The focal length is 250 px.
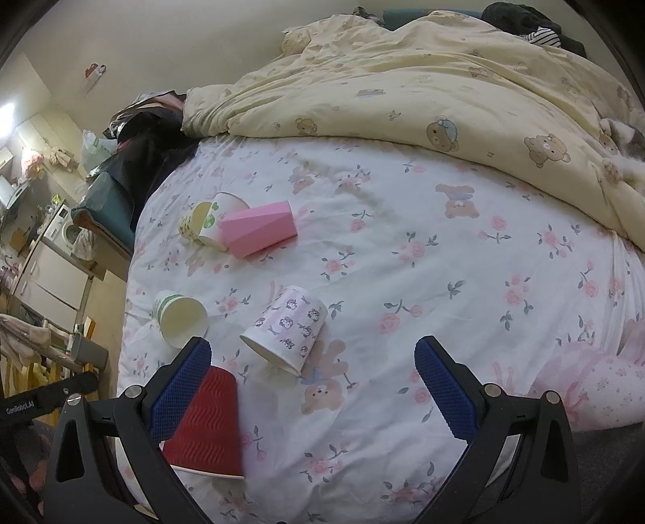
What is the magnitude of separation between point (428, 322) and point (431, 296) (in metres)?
0.028

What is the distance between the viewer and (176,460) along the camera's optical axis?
0.487 feet

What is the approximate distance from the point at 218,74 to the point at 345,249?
151.4 cm

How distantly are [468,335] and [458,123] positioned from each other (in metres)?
0.274

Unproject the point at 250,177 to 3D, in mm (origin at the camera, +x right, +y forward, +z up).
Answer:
(-134, 499, 195)

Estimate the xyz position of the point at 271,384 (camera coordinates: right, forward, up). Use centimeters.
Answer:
(-4.5, 24.6, -12.5)

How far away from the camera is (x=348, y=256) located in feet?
0.992

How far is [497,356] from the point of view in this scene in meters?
0.164

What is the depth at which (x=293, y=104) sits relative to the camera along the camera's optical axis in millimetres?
463

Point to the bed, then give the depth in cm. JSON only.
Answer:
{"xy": [444, 282], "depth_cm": 22.9}

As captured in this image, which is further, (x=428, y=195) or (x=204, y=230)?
(x=204, y=230)

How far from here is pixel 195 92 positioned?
921mm

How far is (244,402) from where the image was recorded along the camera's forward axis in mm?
242

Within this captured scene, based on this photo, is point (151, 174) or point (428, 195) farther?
point (151, 174)

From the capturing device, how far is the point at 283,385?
9.44 inches

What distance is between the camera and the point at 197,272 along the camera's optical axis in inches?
15.32

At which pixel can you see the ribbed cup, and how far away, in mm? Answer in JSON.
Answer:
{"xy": [210, 427], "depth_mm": 188}

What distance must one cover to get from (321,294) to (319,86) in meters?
0.484

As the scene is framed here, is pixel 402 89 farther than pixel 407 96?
Yes

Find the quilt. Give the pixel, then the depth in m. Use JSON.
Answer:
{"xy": [423, 88], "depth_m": 0.321}
